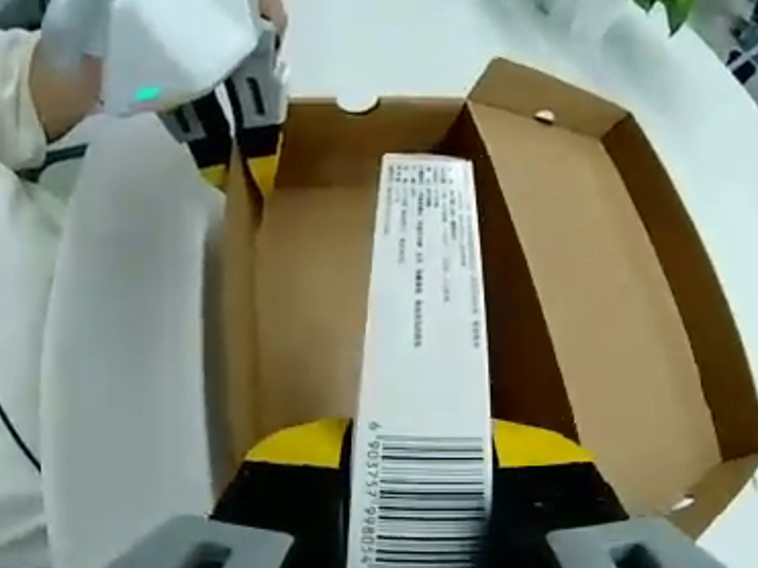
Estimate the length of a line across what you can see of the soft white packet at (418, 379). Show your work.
Actual span ≈ 2.6 cm
Edges: (361, 377), (488, 382)
Span in the image = √((488 − 361)² + (382 − 377)²) = 127 px
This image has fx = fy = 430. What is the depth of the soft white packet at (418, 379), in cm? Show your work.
Depth = focal length × actual span ÷ span in the image = 430 × 2.6 ÷ 127 = 8.8 cm
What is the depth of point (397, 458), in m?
0.077
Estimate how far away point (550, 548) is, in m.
0.051
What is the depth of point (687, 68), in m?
0.696
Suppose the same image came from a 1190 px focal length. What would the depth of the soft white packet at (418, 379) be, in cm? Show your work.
Depth = focal length × actual span ÷ span in the image = 1190 × 2.6 ÷ 127 = 24.4 cm
